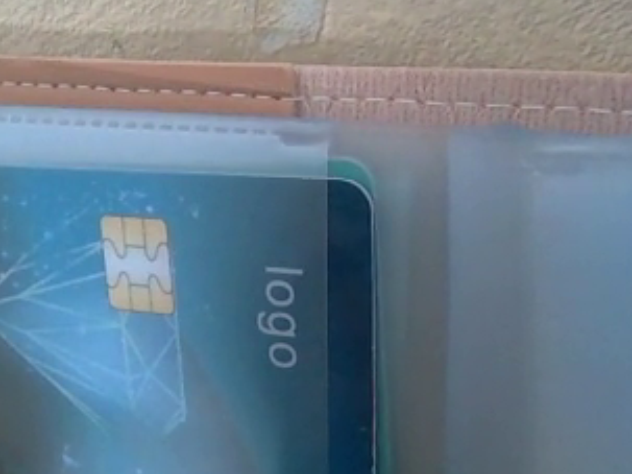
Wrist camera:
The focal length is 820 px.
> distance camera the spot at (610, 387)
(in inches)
3.2 inches
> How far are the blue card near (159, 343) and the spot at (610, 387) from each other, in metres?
0.049 metres
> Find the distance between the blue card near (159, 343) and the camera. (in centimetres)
9.3 centimetres
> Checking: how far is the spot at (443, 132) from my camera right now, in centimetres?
8.3 centimetres
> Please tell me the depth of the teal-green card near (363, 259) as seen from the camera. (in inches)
3.3 inches
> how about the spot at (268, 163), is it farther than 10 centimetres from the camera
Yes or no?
No
